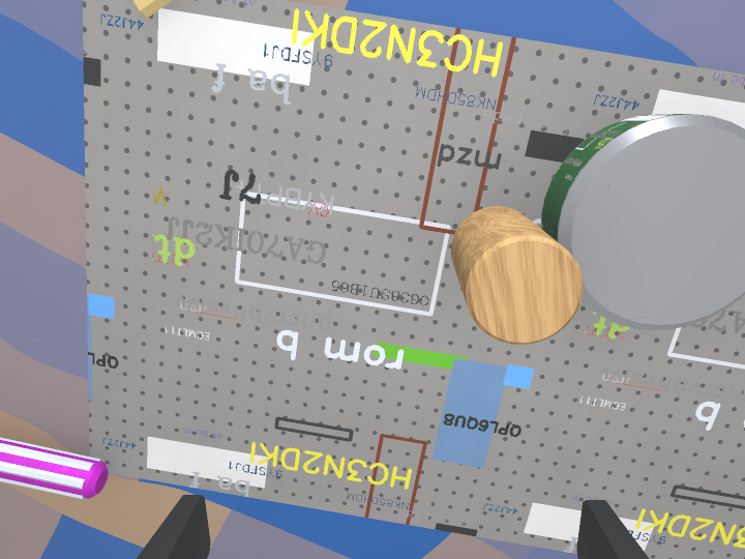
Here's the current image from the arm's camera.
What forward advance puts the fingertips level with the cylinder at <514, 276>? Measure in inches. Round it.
3
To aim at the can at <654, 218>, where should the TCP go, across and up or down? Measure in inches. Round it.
4 right, 2 up
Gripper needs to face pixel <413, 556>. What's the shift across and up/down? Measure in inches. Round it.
1 right, 6 down
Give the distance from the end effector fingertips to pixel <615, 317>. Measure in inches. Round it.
5
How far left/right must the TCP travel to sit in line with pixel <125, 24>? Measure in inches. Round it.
4 left
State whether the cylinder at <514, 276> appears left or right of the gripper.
right
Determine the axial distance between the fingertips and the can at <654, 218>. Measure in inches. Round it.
4
